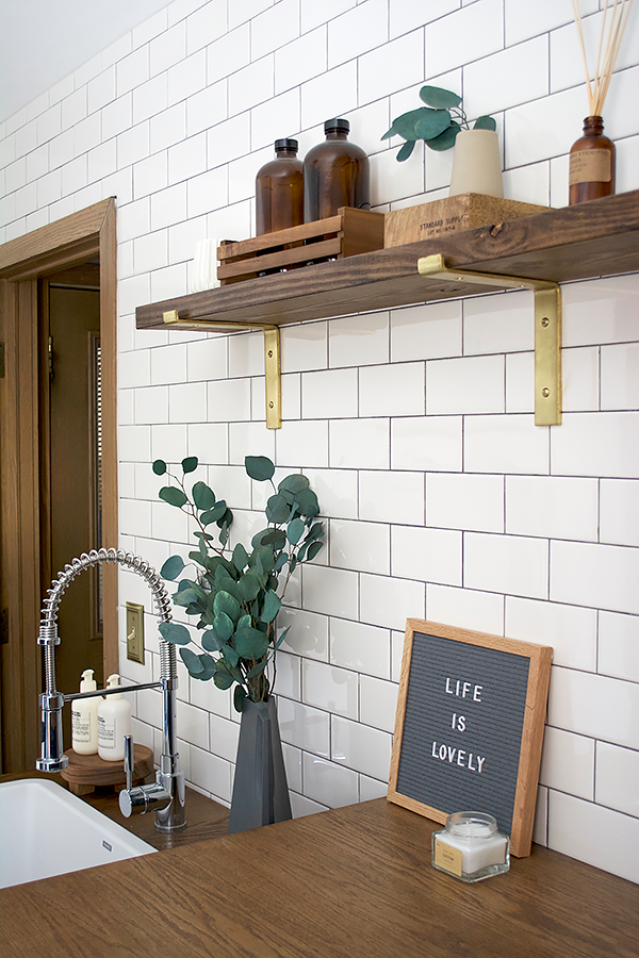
Input: Between the reed diffuser bottle near column 591, row 163 and the eucalyptus arrangement near column 238, row 577, how far is it in m? Format: JSON
Output: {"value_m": 0.86}
Input: Looking at this picture, how long is the reed diffuser bottle near column 591, row 163 in m? Format: JSON
Output: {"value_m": 0.10}
Input: To grasp the reed diffuser bottle near column 591, row 163, what opening width is needed in m? Format: JSON
Output: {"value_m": 0.06}
Input: Now determine: the white lotion bottle near column 85, row 717 or the reed diffuser bottle near column 591, row 163, which is farther from the camera? Format: JSON
Output: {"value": "white lotion bottle"}
